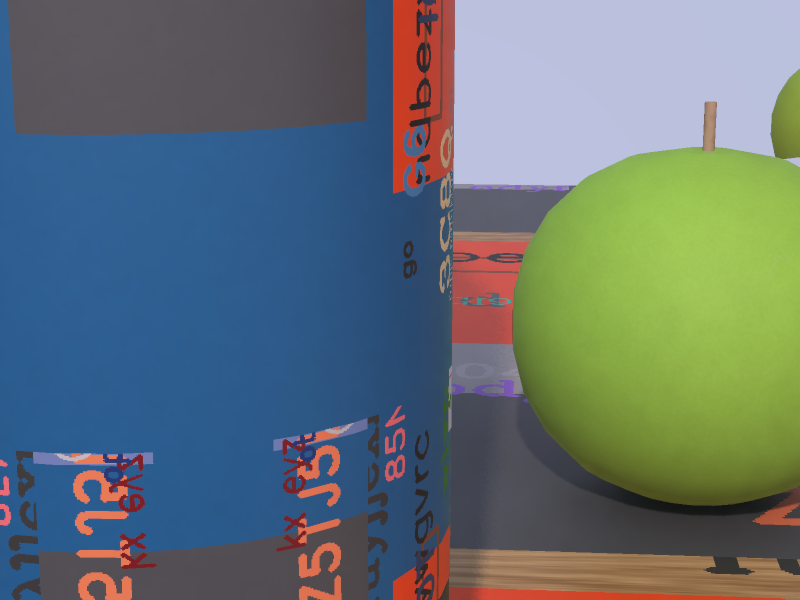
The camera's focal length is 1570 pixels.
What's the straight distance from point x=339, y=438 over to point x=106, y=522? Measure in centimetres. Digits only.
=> 2.6
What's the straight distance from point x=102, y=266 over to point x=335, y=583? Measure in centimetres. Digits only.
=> 4.5
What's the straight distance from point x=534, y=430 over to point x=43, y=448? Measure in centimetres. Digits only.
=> 23.6
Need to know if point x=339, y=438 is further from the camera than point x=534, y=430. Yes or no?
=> No
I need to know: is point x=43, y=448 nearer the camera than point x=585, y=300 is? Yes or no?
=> Yes
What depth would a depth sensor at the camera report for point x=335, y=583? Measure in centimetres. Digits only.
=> 17.5
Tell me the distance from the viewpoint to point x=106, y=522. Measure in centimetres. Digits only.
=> 16.4
